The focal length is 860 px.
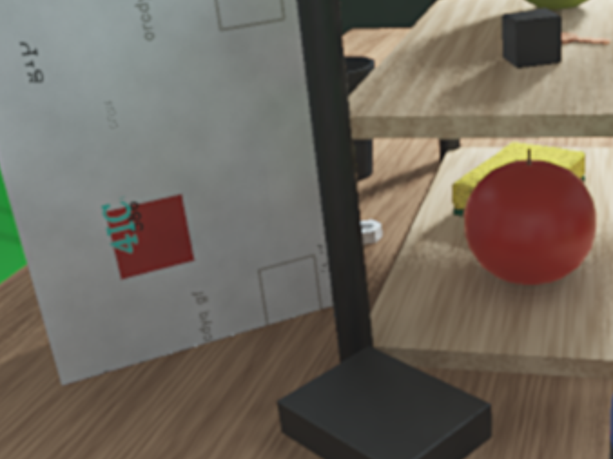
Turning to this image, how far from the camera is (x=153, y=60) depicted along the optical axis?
47.1 centimetres

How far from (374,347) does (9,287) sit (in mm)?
304

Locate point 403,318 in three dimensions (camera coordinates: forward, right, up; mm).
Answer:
(517, 59, -54)

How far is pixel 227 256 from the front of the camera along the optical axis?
526 millimetres

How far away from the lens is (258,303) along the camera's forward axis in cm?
54.5

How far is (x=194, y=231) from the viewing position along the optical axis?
1.684ft

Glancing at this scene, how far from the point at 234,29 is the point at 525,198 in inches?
7.54

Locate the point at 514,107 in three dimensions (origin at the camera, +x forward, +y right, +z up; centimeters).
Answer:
(42.0, 10.3, 6.0)

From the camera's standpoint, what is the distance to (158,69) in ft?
1.553

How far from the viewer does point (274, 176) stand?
51.9 cm

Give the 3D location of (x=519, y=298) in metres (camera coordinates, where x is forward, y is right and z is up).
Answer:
(0.521, 0.131, -0.043)

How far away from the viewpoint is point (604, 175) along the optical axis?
68.5cm

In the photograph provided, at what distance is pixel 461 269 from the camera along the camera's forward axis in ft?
1.854

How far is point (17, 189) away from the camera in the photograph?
470 mm
